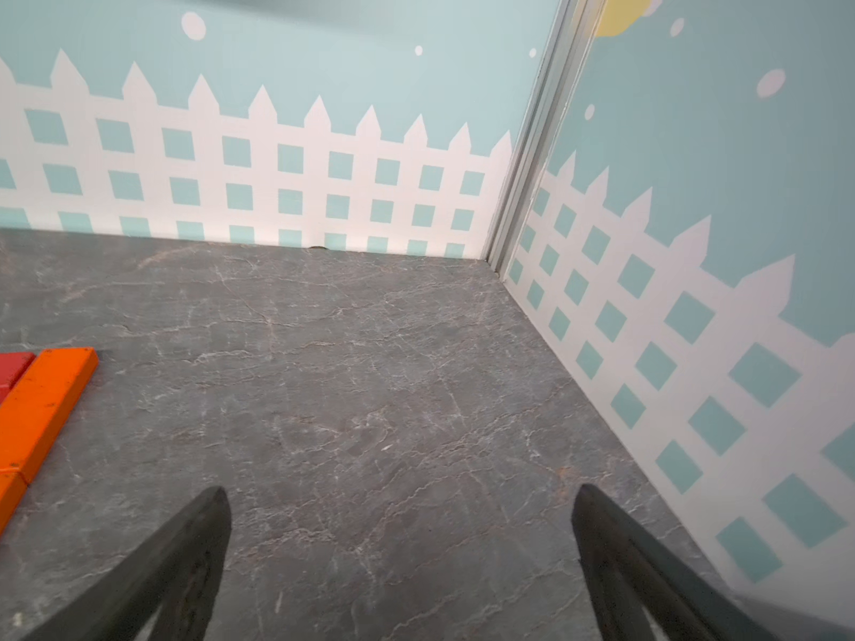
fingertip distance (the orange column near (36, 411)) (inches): 9.4
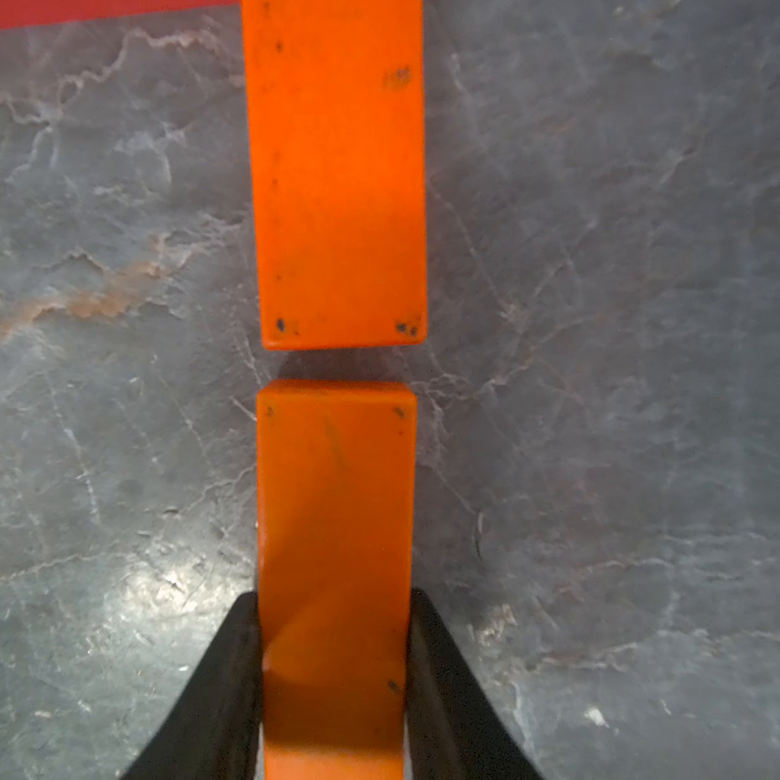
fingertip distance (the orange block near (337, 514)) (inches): 1.3
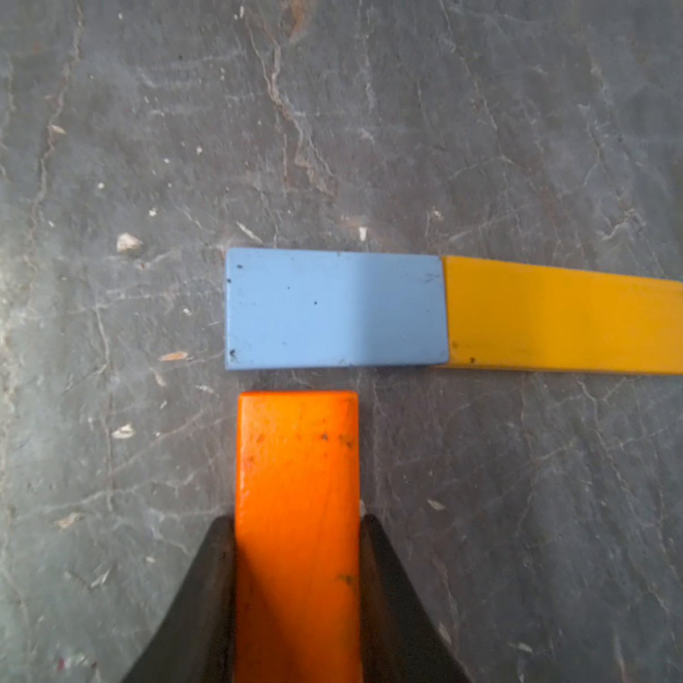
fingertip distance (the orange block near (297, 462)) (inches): 1.0
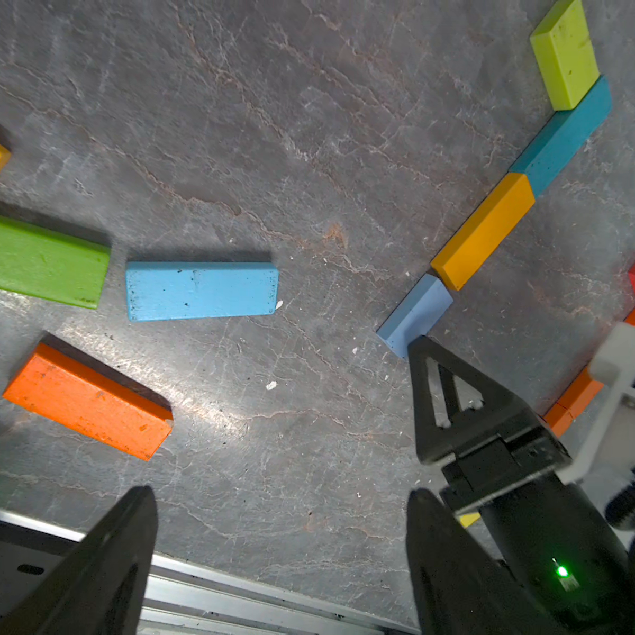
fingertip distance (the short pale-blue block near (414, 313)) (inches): 8.3
